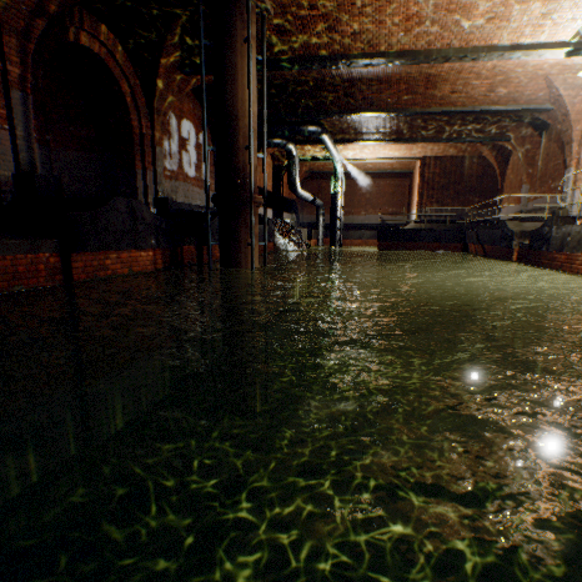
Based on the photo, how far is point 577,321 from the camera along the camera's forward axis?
30.3ft

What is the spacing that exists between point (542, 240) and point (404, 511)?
29.4 feet

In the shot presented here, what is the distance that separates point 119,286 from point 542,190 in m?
18.2

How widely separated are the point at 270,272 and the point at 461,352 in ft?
29.7

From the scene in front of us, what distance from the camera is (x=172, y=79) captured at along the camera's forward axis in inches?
502

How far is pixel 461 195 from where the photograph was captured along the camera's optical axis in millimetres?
24834

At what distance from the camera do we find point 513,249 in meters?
14.4

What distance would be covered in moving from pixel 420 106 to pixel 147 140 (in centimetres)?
996

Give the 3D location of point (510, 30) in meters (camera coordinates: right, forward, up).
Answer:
(5.35, 10.03, 6.27)

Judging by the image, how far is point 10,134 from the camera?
8.38 m

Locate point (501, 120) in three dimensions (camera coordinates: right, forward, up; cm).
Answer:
(941, 1805, 751)

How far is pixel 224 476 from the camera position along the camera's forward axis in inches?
305

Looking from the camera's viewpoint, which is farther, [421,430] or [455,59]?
[455,59]

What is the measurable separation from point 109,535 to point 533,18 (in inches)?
534

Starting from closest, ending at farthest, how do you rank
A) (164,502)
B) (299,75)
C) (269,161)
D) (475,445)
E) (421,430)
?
(164,502)
(475,445)
(421,430)
(299,75)
(269,161)

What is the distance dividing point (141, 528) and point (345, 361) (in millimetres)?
10852

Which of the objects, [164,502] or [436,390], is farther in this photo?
[436,390]

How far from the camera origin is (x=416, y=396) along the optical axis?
11989mm

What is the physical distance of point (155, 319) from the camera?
9325 millimetres

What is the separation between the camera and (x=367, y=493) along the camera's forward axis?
24.1 ft

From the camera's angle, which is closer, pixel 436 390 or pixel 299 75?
pixel 436 390

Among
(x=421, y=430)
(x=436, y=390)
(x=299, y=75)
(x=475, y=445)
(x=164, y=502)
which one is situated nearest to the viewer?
(x=164, y=502)

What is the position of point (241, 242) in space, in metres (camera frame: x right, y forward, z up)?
(-1.15, 9.79, 1.11)
